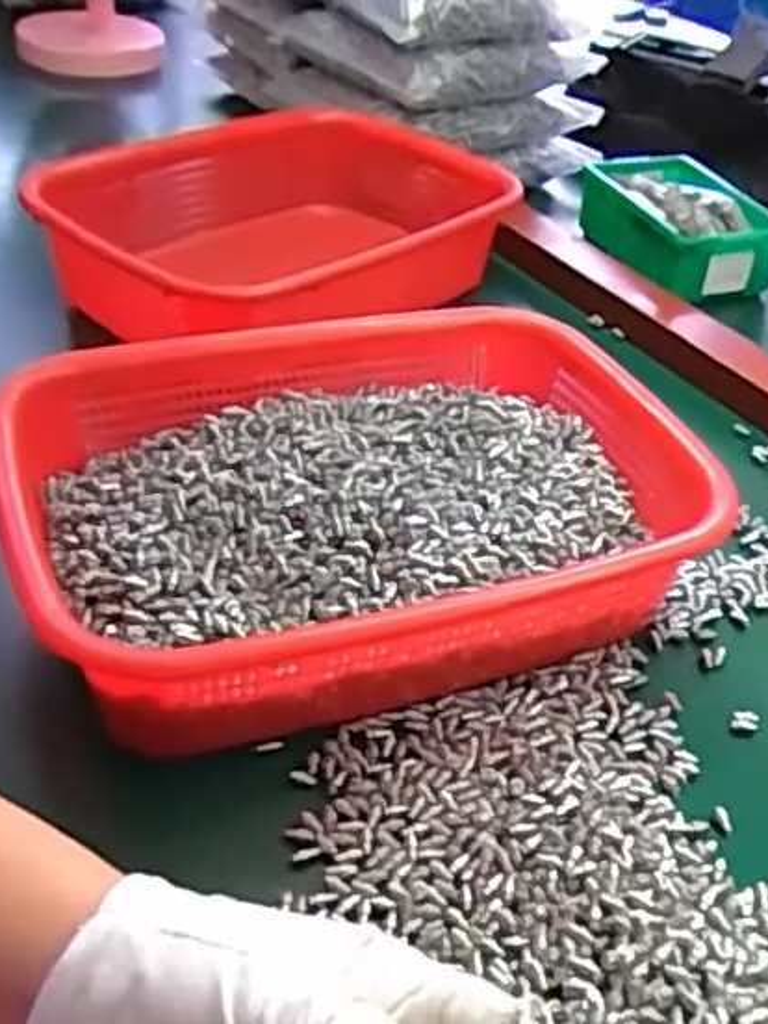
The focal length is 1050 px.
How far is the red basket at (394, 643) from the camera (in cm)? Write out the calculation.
Edge pixels: (12, 588), (716, 457)
True span ≈ 31.4 cm
Span in pixels = sqrt((716 - 12)^2 + (588 - 457)^2) = 716 px
Depth = focal length * true span / span in pixels = 1050 * 31.4 / 716 = 46.0 cm
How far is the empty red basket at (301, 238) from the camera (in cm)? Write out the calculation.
Edge pixels: (49, 245), (521, 191)
True span ≈ 30.5 cm
Span in pixels = sqrt((521 - 49)^2 + (245 - 191)^2) = 475 px
Depth = focal length * true span / span in pixels = 1050 * 30.5 / 475 = 67.4 cm
